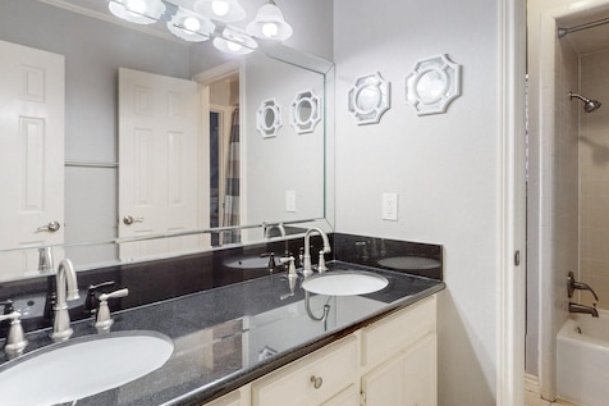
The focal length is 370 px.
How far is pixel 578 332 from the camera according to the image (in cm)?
238

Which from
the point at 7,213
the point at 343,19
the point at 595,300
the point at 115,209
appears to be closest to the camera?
the point at 7,213

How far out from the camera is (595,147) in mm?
2665

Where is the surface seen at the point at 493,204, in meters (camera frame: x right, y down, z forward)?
(0.73, 0.00, 1.45)

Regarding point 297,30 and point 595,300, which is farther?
point 595,300

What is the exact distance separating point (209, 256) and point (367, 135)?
3.09ft

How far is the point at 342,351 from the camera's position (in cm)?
113

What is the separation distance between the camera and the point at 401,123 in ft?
5.54

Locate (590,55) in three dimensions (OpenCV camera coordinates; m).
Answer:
(2.08, -1.08, 2.65)

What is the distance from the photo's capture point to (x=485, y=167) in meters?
1.46

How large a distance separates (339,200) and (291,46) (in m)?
0.81

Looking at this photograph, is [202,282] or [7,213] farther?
[202,282]

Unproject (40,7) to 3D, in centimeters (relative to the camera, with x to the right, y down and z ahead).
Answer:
(-78, -58, 107)

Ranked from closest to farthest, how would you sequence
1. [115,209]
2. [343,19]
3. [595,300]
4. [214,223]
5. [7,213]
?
1. [7,213]
2. [115,209]
3. [214,223]
4. [343,19]
5. [595,300]

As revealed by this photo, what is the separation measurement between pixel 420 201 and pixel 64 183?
1347mm

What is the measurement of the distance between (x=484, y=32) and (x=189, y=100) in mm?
1189

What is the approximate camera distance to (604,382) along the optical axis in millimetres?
2035

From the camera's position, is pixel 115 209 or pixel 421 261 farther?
pixel 421 261

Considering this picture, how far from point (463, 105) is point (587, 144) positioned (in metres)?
1.86

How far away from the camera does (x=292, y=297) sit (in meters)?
1.39

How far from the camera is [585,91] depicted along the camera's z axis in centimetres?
269

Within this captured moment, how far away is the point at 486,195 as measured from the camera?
1.46 meters

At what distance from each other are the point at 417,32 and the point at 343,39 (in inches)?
16.9
